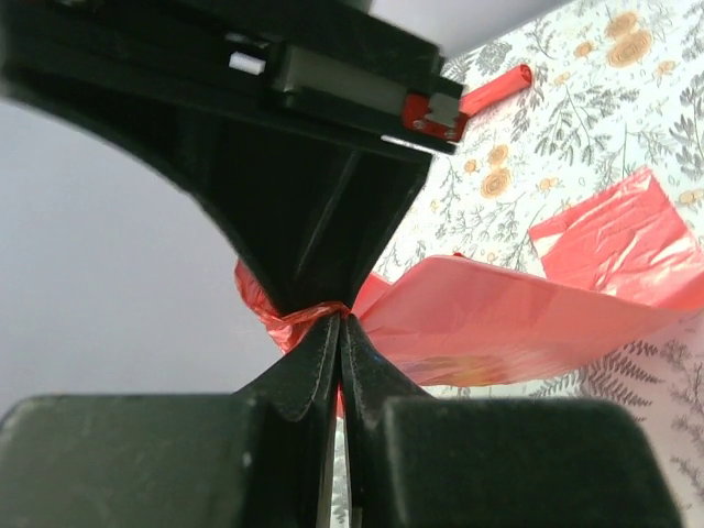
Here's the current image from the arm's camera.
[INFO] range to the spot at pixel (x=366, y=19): 0.08 m.
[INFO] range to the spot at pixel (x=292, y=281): 0.13 m.
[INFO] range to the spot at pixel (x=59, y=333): 0.47 m.
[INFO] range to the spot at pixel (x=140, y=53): 0.08 m.
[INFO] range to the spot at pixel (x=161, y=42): 0.08 m.
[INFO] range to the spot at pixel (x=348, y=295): 0.14 m.
